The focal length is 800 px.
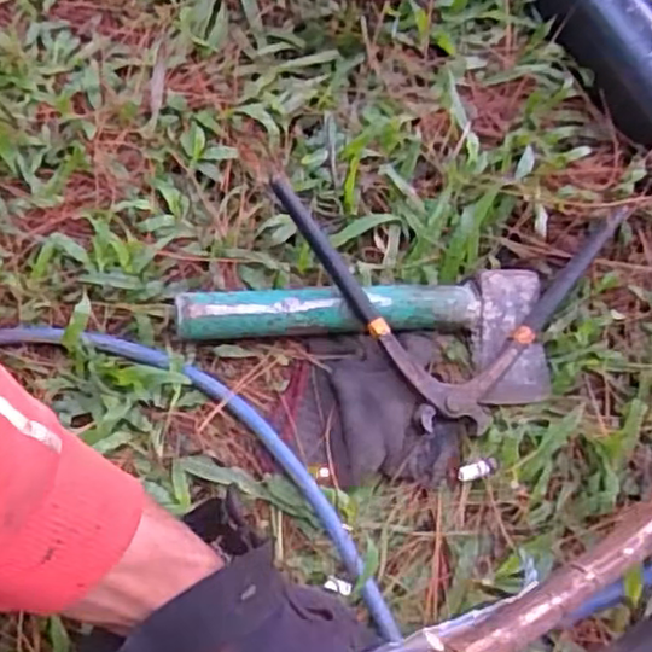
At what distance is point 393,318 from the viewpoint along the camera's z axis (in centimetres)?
56.2

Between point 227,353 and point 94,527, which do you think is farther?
point 227,353

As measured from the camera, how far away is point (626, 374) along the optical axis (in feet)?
1.885

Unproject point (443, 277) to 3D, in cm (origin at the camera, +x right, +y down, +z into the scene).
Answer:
(8.6, -3.6, 59.0)

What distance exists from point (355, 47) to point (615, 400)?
334mm

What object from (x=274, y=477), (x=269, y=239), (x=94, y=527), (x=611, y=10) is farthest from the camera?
(x=611, y=10)

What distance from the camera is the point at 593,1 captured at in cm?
64.6

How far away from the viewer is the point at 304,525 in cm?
52.3

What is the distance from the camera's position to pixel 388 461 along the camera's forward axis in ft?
1.766

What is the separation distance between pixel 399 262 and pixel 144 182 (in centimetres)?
19.9

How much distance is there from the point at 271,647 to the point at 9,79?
470 mm

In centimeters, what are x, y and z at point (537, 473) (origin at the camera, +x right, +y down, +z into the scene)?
(13.8, 9.6, 53.6)

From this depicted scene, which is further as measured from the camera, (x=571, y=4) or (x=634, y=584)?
(x=571, y=4)

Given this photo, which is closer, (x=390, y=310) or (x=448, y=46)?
(x=390, y=310)

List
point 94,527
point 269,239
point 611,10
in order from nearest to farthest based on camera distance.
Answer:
1. point 94,527
2. point 269,239
3. point 611,10

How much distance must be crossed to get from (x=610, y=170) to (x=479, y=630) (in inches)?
14.13

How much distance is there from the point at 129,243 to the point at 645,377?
36.9 cm

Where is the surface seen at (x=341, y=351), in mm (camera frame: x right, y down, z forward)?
(10, 18, 561)

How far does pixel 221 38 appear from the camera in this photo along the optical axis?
642 millimetres

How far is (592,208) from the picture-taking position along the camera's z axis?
0.599 m

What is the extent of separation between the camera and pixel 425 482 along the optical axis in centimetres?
53.3

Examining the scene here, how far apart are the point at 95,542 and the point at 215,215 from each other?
31.0 cm

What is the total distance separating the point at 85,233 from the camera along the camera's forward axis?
0.563 meters
